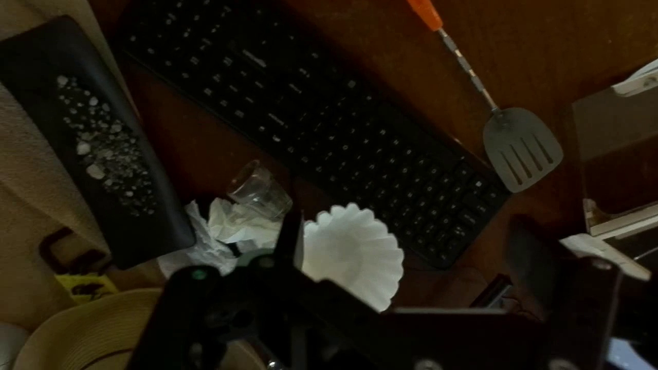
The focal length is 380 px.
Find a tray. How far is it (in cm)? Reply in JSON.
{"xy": [136, 236], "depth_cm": 43.6}
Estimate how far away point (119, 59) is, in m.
0.394
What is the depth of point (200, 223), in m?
0.419
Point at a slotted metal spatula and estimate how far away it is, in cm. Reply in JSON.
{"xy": [521, 139], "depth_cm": 42.4}
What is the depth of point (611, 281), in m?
0.106
